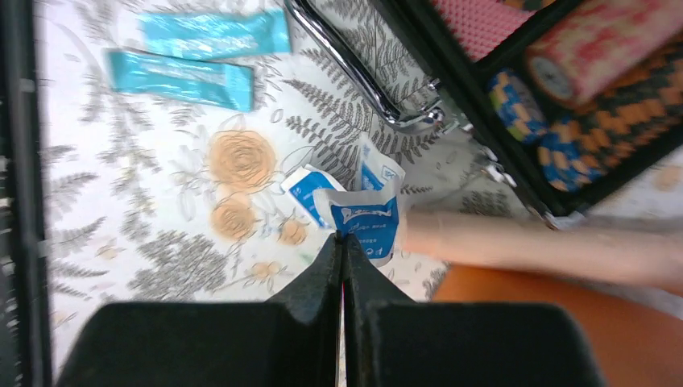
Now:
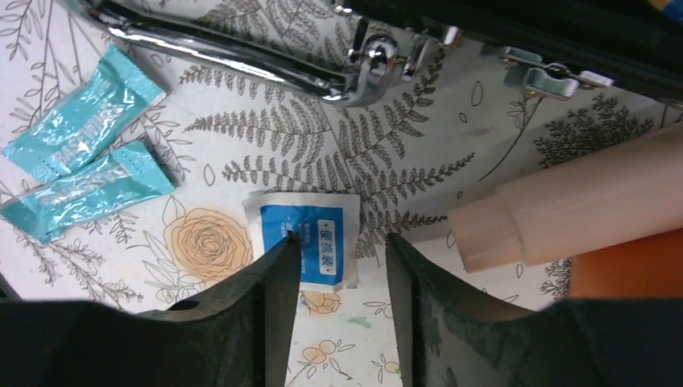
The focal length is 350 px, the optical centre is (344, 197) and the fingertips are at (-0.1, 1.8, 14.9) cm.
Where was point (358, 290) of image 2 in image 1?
[321, 237]
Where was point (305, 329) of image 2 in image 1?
[267, 248]
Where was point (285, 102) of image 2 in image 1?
[354, 102]
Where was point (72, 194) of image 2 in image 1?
[170, 73]
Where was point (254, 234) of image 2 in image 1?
[279, 167]
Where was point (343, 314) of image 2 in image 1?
[301, 248]
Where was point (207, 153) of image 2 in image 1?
[286, 102]
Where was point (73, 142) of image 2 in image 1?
[202, 42]
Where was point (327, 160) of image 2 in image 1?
[355, 148]
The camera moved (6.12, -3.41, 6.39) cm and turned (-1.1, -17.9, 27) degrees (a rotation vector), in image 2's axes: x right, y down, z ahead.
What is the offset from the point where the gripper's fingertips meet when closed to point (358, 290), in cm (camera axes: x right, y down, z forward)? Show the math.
Same point in image 1: (321, 237)
Lens distortion: small
With the camera's turn undone = (321, 237) rotated by (1.1, 17.9, -27) degrees = (448, 212)
Parallax in x = 448 − 358 = 90 px
Pixels from centre = 448 − 344 = 104 px
Depth = (focal length × move right − pixels from centre × move ahead) / parallax = (350 × 6.12 − 104 × 6.39) / 90 = (2142 − 664.56) / 90 = 1477.44 / 90 = 16.4 cm
Right of the camera = (x − centre x) × depth / focal length = (358 − 344) × 16.4 / 350 = 0.7 cm
Down from the camera = (y − centre y) × depth / focal length = (290 − 197) × 16.4 / 350 = 4.4 cm
Offset = (right, down, depth) − fingertips = (0.7, 4.4, 16.4) − (-0.1, 1.8, 14.9) = (0.8, 2.6, 1.5) cm
Between the fingers? no
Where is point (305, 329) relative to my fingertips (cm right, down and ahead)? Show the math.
Same point in image 1: (267, 248)
Lens distortion: small
With the camera's turn undone = (267, 248) rotated by (1.1, 17.9, -27) degrees = (403, 245)
Parallax in x = 403 − 305 = 98 px
Pixels from centre = 403 − 344 = 59 px
Depth = (focal length × move right − pixels from centre × move ahead) / parallax = (350 × 6.12 − 59 × 6.39) / 98 = (2142 − 377.01) / 98 = 1764.99 / 98 = 18.0 cm
Right of the camera = (x − centre x) × depth / focal length = (305 − 344) × 18.0 / 350 = -2.0 cm
Down from the camera = (y − centre y) × depth / focal length = (329 − 197) × 18.0 / 350 = 6.8 cm
Offset = (right, down, depth) − fingertips = (-2.0, 6.8, 18.0) − (-0.1, 1.8, 14.9) = (-1.9, 5.0, 3.1) cm
Between the fingers? no
